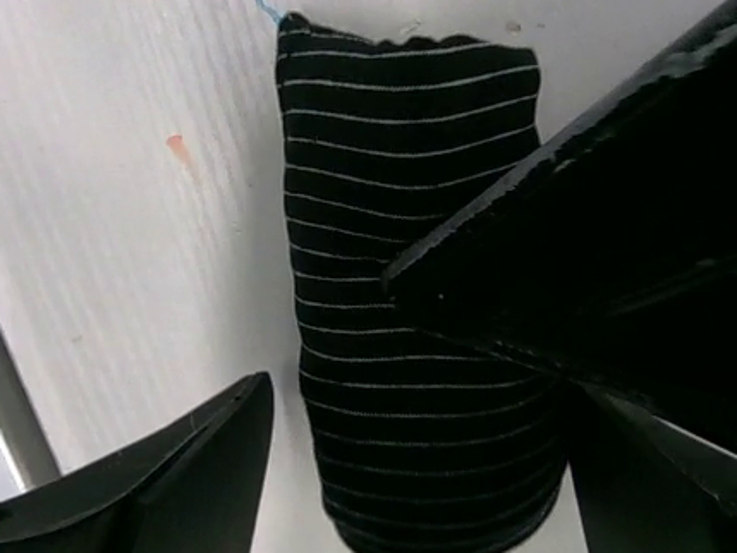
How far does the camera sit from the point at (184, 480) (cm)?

9.9 cm

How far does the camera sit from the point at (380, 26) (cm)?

14.3 cm

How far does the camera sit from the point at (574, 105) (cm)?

14.4 cm

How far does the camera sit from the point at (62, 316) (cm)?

16.8 cm

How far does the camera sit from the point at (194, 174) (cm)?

15.5 cm

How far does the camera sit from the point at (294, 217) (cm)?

14.2 cm

